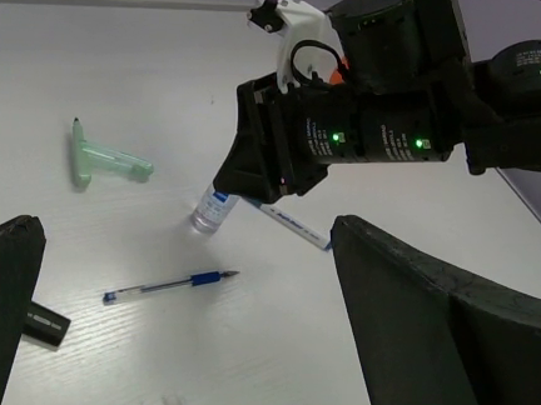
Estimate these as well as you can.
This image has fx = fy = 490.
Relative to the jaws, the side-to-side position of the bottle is 0.018 metres to the right.
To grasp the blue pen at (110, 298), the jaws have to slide left.
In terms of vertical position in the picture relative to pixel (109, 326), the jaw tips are further up.
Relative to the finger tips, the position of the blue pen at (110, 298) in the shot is lower.
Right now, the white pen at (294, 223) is 0.423 metres from the gripper tips.
